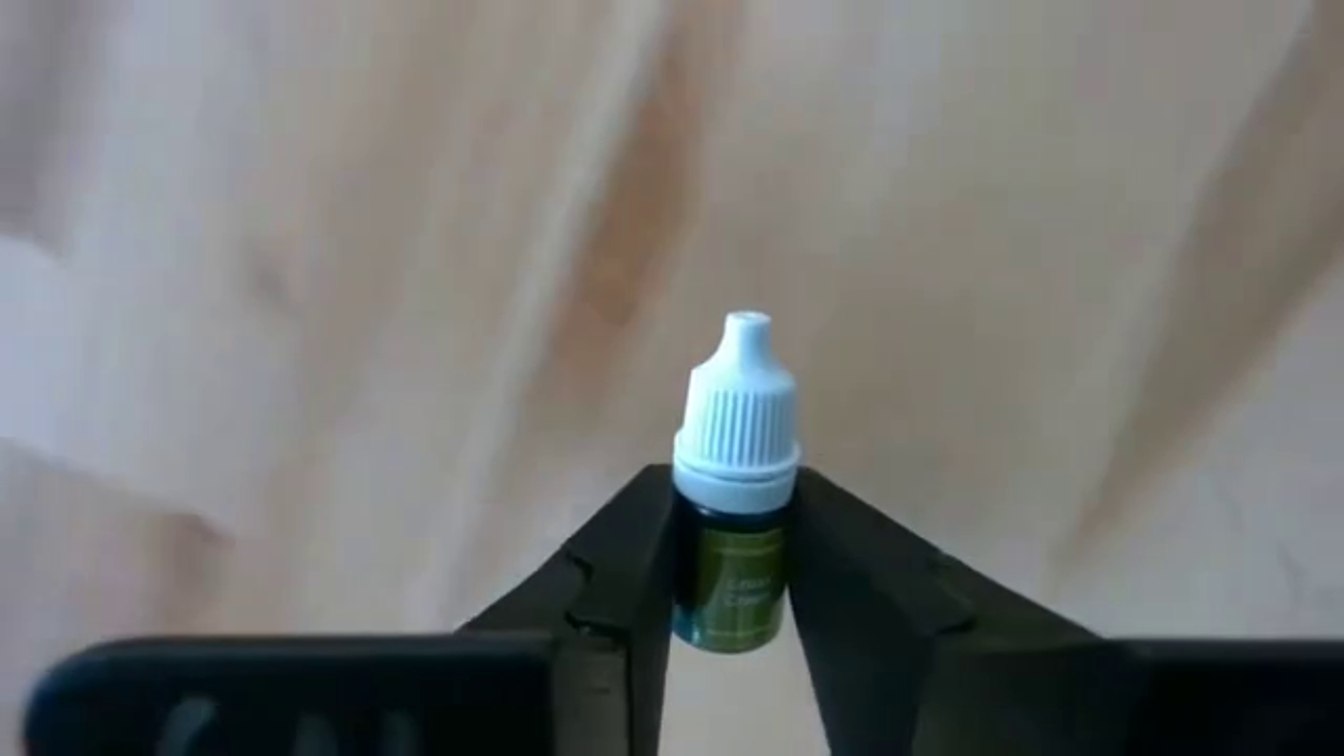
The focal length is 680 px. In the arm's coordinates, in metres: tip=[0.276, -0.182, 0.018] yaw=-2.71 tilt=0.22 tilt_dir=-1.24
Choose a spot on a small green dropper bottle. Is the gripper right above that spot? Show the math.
Small green dropper bottle: at (733, 572)
Where the gripper would land: (739, 503)
Error right in the image ≈ -0.002 m
Error up in the image ≈ -0.005 m
Image right, in the arm's axes = (cos(yaw), sin(yaw)) = (cos(-2.71), sin(-2.71)) = (-0.908, -0.418)
Image up, in the arm's axes = (-sin(yaw), cos(yaw)) = (0.418, -0.908)
Move = error right · image right + error up · image up = -0.002 · (-0.908, -0.418) + (-0.005) · (0.418, -0.908) = (0.000, 0.005) m
Target = tip + move = (0.276, -0.182) + (0.000, 0.005) = (0.276, -0.177) m
Length of the move = √(0.000² + 0.005²) = 0.005 m
Lined up (within 0.02 m)? 0.005 < 0.02, so yes
